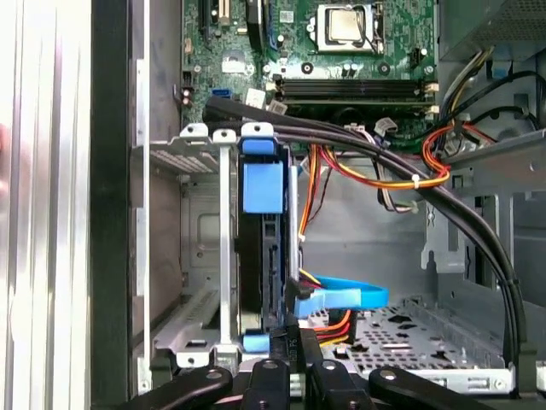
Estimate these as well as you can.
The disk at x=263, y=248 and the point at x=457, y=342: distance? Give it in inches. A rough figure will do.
Approximately 6 inches.
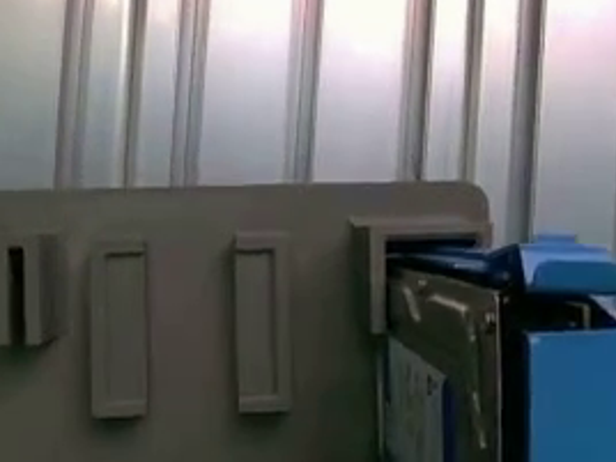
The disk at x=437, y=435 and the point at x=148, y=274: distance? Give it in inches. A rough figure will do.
Approximately 5 inches.
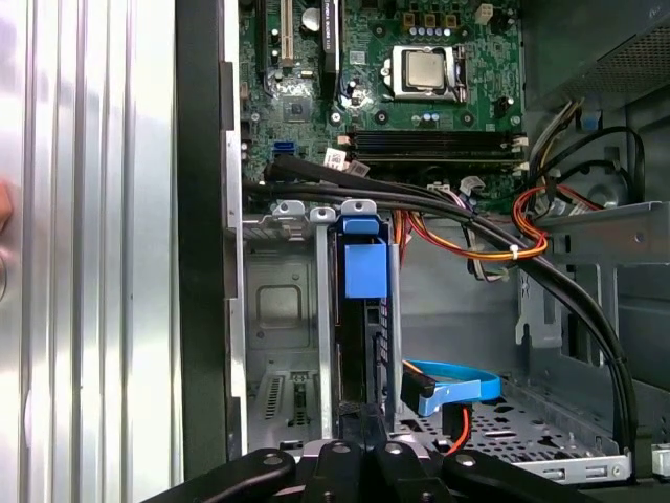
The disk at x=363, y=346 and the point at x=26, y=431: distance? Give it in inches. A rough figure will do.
Approximately 12 inches.
